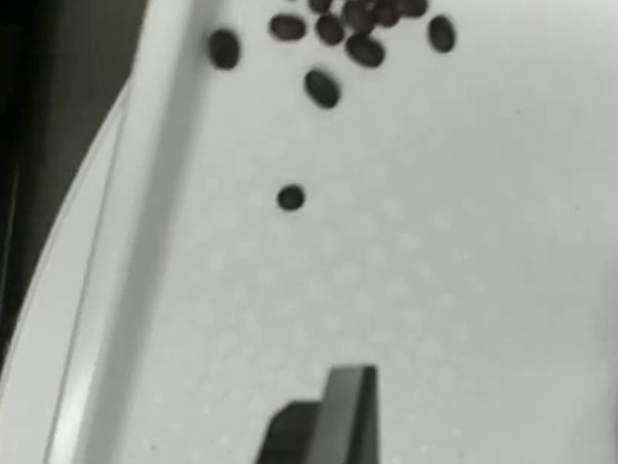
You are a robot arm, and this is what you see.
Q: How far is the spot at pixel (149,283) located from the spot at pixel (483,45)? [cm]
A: 13.3
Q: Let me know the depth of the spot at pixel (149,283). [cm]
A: 37.1
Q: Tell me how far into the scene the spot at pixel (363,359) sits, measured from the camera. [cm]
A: 37.1
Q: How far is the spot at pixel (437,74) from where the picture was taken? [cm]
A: 34.9
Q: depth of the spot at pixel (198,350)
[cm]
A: 37.6
